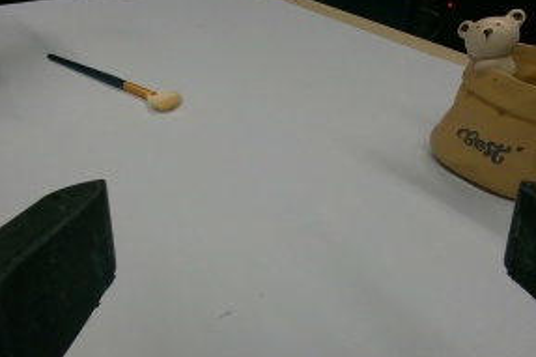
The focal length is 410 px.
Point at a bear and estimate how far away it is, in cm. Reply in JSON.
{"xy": [490, 34], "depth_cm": 22.7}
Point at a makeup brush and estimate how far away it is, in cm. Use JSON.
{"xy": [163, 99], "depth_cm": 32.5}
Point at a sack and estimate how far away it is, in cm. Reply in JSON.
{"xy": [507, 135], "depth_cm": 23.9}
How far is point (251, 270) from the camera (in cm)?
20.3
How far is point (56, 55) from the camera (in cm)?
40.4
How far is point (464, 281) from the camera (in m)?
0.20
